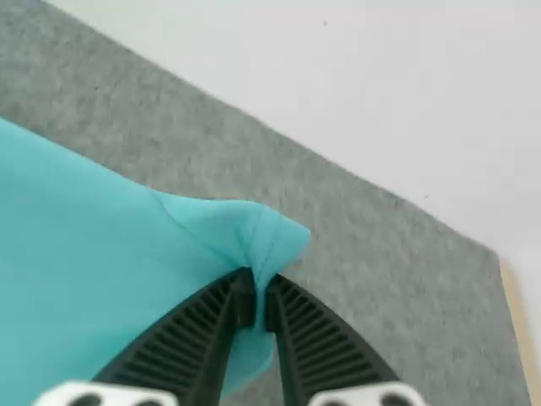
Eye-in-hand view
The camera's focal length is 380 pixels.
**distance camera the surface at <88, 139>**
It's 0.298 metres away.

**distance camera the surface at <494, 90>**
It's 0.372 metres away.

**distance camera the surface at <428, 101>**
It's 0.391 metres away.

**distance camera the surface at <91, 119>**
It's 0.307 metres away.

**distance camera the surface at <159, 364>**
It's 0.083 metres away.

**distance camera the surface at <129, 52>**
It's 0.358 metres away.

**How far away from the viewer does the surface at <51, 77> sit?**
Close to 0.306 metres.

